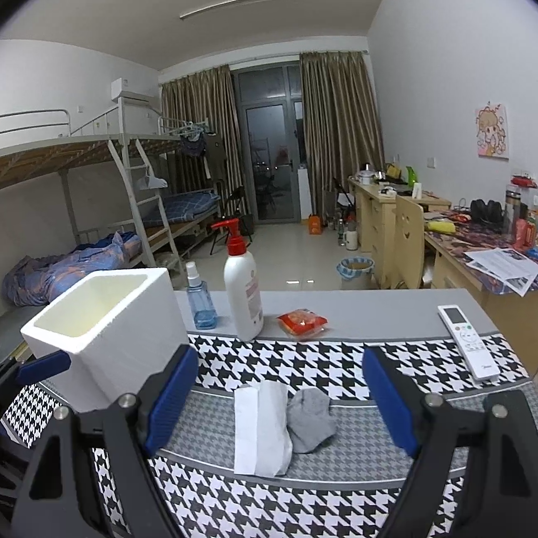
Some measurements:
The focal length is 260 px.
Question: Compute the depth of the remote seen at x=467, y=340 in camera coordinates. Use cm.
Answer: Somewhere near 31.9 centimeters.

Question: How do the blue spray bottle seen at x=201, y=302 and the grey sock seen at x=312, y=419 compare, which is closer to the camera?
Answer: Going with the grey sock.

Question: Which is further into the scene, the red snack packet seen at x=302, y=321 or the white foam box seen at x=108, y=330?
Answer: That would be the red snack packet.

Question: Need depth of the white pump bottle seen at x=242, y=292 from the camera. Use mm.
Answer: The depth is 382 millimeters.

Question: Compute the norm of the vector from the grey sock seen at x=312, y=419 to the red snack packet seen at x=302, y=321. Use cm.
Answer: Just about 18.9 centimeters.

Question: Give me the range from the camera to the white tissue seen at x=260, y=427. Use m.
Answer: 0.232 meters or so.

